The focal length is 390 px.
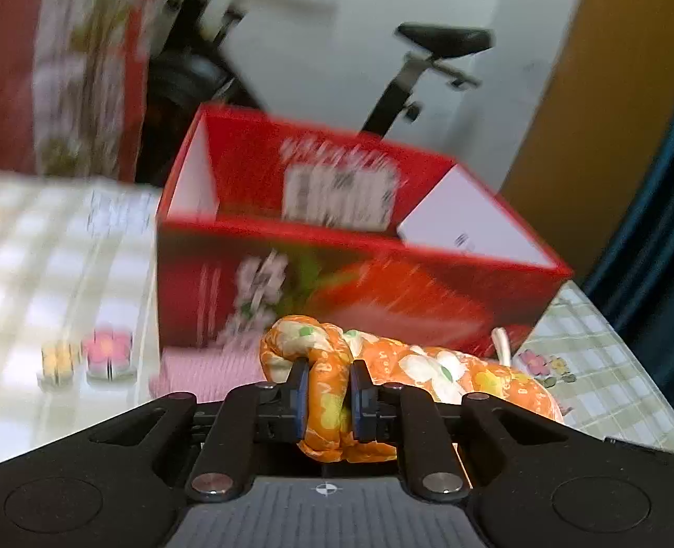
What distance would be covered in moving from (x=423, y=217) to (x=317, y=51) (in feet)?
3.047

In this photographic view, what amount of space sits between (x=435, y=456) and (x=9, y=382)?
28.5cm

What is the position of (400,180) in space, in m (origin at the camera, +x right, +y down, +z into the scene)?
(0.076, -0.111, 0.454)

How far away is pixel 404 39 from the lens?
0.848 metres

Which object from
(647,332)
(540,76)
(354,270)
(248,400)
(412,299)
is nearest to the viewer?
(248,400)

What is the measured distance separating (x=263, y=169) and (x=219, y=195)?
0.057 m

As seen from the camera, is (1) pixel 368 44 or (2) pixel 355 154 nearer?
(2) pixel 355 154

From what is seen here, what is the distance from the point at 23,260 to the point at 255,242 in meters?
0.268

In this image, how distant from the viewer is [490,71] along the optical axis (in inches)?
39.20

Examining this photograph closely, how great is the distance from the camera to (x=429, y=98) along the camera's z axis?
118.7 cm

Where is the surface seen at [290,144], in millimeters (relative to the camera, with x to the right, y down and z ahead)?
(-49, -138, 400)

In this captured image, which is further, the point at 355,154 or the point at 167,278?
the point at 355,154

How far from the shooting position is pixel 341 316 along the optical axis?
0.253 m

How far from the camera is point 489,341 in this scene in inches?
12.24

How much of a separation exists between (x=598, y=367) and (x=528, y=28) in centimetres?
86.9

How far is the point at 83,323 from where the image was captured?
0.866 ft

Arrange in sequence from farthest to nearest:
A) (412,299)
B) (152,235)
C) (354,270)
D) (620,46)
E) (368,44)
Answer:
(368,44), (620,46), (152,235), (412,299), (354,270)

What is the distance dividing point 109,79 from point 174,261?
28.38 inches

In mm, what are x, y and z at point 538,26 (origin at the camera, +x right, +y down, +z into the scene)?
(505, -614, 736)

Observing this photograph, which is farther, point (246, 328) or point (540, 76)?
point (540, 76)

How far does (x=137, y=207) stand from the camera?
413mm

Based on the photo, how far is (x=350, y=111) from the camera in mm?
1221

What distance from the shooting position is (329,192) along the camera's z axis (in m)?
0.443
